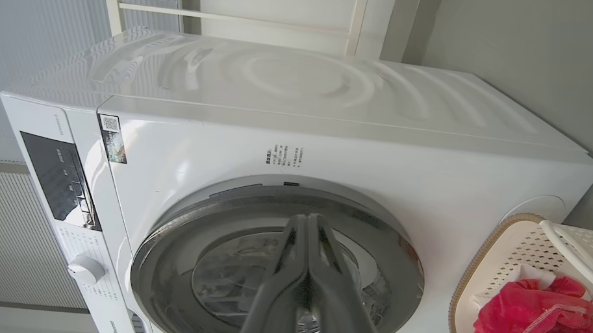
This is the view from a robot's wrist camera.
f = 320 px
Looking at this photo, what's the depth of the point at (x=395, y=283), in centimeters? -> 50.9 centimeters.
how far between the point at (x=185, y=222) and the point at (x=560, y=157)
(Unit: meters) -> 0.557 meters.
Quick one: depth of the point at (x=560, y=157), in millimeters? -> 470 millimeters.
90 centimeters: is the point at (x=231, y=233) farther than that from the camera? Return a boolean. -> False
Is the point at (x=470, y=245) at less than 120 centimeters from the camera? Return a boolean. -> True
